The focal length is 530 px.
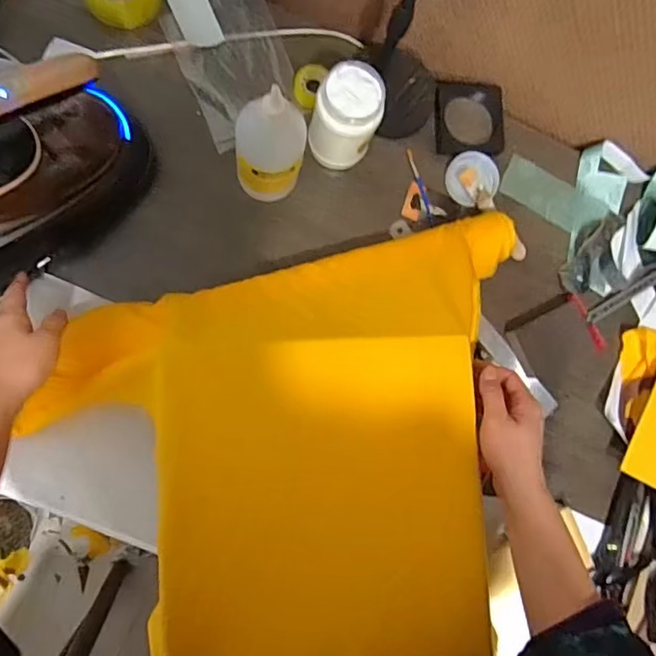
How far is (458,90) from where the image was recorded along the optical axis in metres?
0.727

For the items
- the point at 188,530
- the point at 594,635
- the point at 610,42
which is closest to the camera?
the point at 594,635

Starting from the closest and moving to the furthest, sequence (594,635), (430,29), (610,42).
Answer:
(594,635) → (610,42) → (430,29)

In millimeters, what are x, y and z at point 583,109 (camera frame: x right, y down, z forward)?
(337, -289, 717)

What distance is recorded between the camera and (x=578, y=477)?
723 mm

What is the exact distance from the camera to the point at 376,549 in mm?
518

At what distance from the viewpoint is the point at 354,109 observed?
1.960 ft

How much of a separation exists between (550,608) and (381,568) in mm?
153

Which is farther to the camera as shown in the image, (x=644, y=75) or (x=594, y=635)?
(x=644, y=75)

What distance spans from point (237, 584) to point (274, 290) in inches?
12.03

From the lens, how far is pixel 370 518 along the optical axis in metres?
0.521

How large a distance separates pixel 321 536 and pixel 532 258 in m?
0.486

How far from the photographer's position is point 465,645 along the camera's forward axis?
0.497 metres

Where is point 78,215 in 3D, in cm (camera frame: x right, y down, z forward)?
(-29.0, -13.1, 61.2)

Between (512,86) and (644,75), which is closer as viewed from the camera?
(644,75)

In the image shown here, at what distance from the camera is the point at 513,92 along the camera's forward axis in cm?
73.6

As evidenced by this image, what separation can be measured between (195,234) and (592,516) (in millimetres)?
646

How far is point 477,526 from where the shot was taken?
52.1 cm

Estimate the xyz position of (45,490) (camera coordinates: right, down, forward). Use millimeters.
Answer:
(-331, 191, 605)

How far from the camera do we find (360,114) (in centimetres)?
60.2

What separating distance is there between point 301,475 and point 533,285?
43.9 centimetres

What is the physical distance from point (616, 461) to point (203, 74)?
0.738 m
